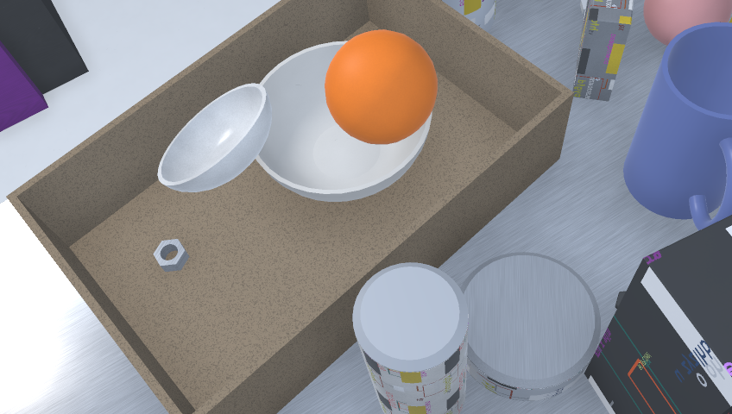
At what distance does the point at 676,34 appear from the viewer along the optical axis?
1.714 ft

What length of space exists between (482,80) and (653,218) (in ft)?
0.491

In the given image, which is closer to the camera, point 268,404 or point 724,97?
point 268,404

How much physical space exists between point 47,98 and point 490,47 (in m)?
1.649

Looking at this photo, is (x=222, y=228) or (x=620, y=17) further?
(x=222, y=228)

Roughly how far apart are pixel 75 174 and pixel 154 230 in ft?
0.224

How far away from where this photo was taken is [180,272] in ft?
1.655

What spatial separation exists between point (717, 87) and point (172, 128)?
0.363m

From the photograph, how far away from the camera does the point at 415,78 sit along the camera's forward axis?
0.445m

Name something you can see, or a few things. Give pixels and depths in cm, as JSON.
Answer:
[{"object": "can", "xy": [413, 339], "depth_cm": 32.7}, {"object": "box", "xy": [602, 47], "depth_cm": 49.2}]

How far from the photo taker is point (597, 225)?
491 millimetres

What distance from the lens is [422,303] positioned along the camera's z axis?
335 mm

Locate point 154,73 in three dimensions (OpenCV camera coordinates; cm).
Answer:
(-53.7, -33.8, 186.7)

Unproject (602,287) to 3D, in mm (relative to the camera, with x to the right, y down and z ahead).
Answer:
(151, 51, 470)

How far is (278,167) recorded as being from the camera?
51.0cm

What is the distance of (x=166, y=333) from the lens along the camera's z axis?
0.483 m

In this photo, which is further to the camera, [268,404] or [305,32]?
[305,32]

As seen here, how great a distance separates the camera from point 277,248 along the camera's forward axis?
0.505m
